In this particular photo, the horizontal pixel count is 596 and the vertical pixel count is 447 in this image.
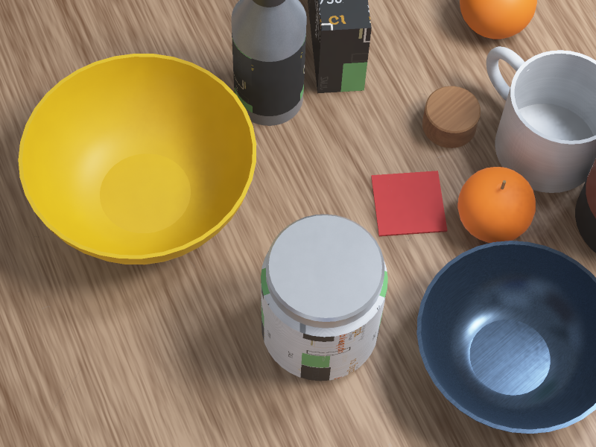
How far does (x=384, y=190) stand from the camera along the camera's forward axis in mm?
1045

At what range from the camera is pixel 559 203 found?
3.432 feet

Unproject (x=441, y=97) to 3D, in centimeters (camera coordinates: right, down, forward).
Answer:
(11.7, -10.3, 105.9)

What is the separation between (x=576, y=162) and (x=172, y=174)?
1.049ft

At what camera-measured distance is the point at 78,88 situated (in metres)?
1.022

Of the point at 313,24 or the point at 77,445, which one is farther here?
the point at 313,24

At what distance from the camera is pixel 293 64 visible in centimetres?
100.6

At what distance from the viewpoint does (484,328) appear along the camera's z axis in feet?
3.249

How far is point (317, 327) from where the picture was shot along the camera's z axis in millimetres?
885

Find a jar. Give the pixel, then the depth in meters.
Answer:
(322, 296), 0.881 meters

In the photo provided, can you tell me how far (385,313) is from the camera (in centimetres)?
99.9

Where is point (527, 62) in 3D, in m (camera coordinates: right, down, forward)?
(0.179, -0.125, 1.014)

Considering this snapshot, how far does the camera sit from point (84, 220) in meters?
1.017

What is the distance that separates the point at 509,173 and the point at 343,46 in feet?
0.542

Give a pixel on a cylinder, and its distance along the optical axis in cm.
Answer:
[451, 117], 105.0 cm

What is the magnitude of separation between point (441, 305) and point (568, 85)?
22.2 cm

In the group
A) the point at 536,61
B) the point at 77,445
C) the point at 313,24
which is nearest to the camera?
the point at 77,445

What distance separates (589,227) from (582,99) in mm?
115

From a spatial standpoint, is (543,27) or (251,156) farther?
(543,27)
